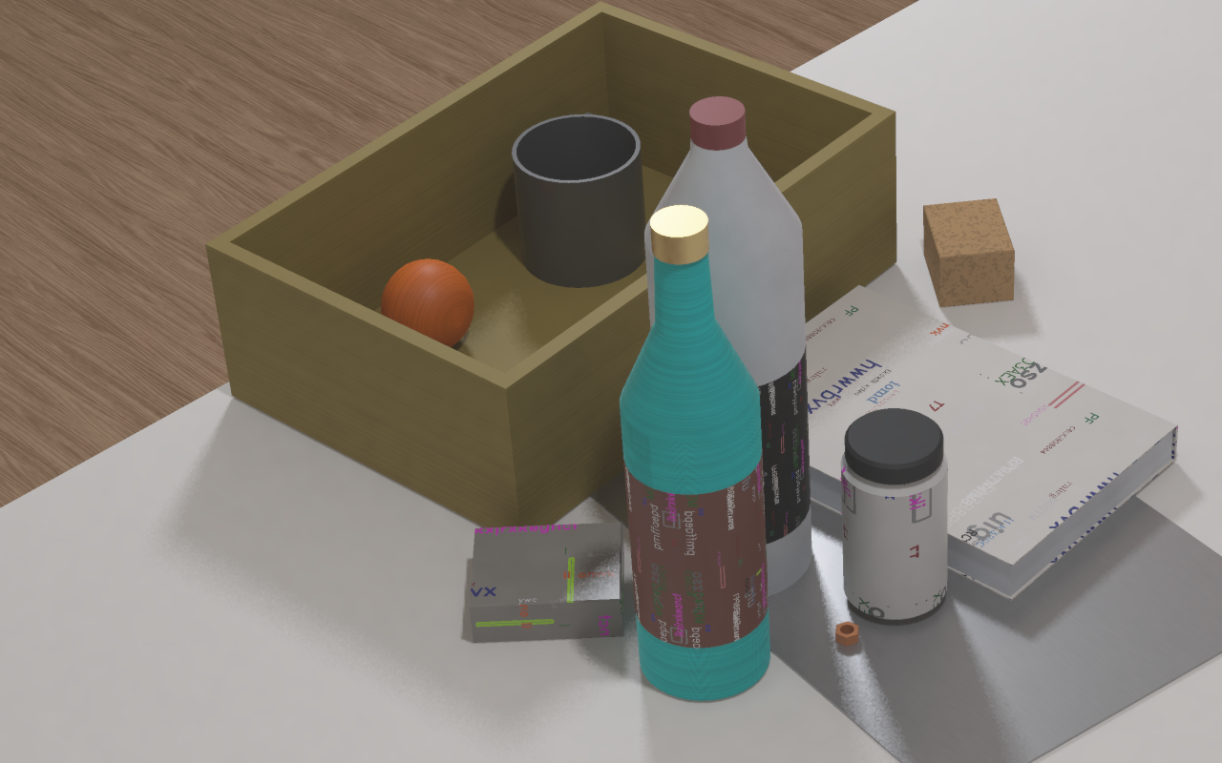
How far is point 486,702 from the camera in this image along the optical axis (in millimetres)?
1683

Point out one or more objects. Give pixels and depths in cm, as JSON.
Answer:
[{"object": "mug", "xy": [579, 200], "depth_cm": 196.4}, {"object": "nut", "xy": [847, 629], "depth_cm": 170.7}]

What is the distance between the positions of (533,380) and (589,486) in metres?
0.113

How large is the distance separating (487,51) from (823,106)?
64.68 inches

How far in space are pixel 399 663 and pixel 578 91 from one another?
53.3cm

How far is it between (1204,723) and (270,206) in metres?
0.679

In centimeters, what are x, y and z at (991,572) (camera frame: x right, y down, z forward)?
(22.3, 11.2, 172.5)

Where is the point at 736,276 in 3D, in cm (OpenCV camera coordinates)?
(6.8, -5.7, 160.0)

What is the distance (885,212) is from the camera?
1977 mm

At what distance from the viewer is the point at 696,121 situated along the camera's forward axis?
1.582 m

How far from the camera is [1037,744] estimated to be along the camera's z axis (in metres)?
1.625

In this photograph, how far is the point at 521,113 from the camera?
204.6cm

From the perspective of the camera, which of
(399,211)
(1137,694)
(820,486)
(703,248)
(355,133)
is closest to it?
(703,248)

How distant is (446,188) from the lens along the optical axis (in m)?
2.012

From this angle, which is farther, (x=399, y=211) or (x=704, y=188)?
(x=399, y=211)

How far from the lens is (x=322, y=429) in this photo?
188.0cm

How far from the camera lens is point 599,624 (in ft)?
5.627

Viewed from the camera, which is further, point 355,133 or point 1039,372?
point 355,133
